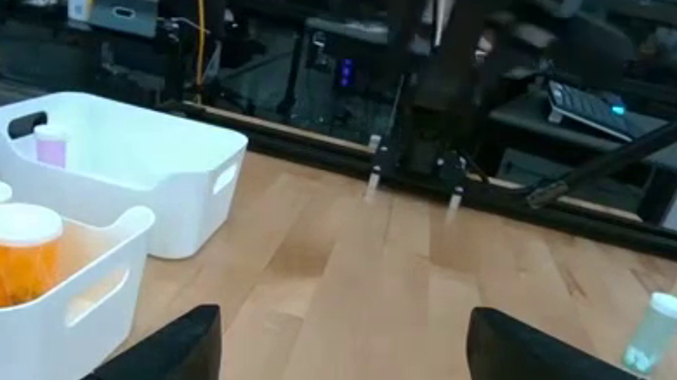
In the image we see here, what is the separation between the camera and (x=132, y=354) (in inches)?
3.11

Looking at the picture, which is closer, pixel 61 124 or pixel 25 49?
pixel 61 124

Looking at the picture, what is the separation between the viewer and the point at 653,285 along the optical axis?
2.091ft

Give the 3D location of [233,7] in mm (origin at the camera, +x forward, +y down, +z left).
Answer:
(2674, -846, 497)

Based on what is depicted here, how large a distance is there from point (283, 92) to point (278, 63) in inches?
5.49

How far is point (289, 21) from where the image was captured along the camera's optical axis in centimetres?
267.4

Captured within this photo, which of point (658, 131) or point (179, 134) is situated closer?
point (179, 134)

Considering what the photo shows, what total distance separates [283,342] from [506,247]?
0.346 m

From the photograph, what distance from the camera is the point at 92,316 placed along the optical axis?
0.285 m

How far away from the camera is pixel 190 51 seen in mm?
2131

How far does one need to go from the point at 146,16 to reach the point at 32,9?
1.620 feet

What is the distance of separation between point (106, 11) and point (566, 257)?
1.919 m

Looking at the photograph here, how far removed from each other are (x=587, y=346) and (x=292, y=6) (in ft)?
7.911

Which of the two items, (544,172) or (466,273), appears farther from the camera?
(544,172)

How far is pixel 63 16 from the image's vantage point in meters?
2.107

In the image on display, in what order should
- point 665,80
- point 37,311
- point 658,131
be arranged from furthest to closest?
point 665,80, point 658,131, point 37,311

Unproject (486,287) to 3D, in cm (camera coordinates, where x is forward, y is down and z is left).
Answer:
(54.2, 9.4, -14.0)

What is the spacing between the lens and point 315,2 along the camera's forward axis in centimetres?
266.2

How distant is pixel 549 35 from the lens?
33.1 cm

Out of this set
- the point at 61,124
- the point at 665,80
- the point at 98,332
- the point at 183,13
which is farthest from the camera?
the point at 665,80

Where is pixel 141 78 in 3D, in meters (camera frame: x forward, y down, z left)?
(2.262, -0.447, 0.800)

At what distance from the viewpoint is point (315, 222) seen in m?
0.589

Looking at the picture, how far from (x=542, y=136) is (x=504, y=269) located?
542mm
